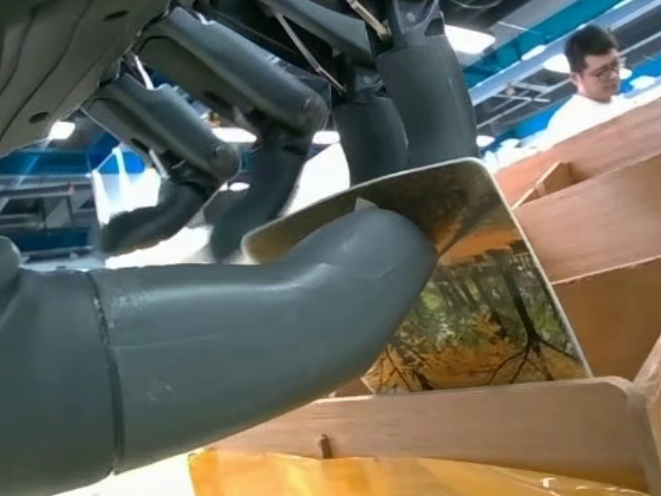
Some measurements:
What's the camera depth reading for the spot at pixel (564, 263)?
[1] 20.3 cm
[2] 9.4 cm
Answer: 1
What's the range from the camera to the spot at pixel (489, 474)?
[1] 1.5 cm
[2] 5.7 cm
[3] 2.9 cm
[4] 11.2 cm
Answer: 4
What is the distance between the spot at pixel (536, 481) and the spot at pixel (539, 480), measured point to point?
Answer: 0.1 cm
